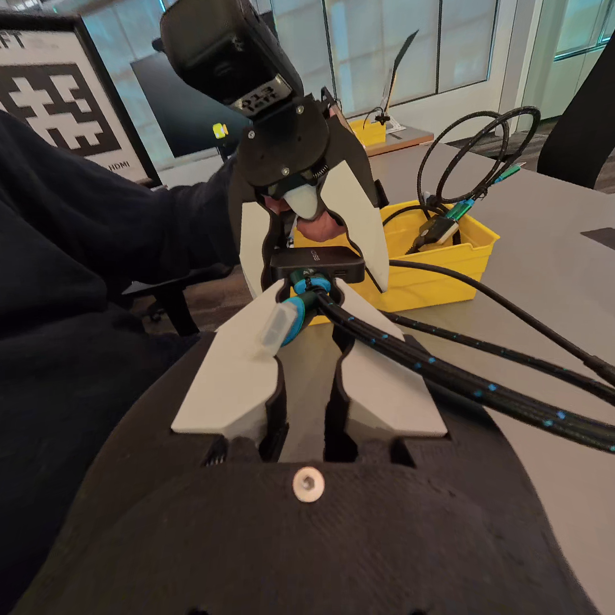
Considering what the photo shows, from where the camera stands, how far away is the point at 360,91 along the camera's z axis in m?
4.054

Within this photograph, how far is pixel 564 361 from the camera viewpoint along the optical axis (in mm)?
283

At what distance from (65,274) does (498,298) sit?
19.85 inches

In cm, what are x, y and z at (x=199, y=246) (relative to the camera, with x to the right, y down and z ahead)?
(-16.3, -9.3, 39.0)

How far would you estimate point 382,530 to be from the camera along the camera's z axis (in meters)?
0.044

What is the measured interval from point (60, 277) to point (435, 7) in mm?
5530

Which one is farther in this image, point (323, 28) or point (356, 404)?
point (323, 28)

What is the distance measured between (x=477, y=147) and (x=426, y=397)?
5112 mm

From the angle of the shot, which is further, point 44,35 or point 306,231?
point 44,35

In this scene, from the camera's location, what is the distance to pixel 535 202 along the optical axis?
60.1 cm

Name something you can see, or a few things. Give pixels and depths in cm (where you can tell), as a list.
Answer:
- clear cap [276,326]
- green HDMI plug [301,276]
- yellow bin [442,288]: 37.3 cm
- switch [316,263]: 16.2 cm

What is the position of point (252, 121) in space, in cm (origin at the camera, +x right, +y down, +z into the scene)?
(-4.1, -14.1, 19.6)

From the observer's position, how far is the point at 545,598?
0.038 m

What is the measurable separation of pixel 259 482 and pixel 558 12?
5755 mm

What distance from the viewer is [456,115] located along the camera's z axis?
408.3 centimetres

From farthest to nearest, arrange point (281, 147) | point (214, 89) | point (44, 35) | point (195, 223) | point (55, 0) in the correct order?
point (55, 0) → point (44, 35) → point (195, 223) → point (281, 147) → point (214, 89)

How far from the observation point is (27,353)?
0.219m

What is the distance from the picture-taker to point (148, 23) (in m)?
3.577
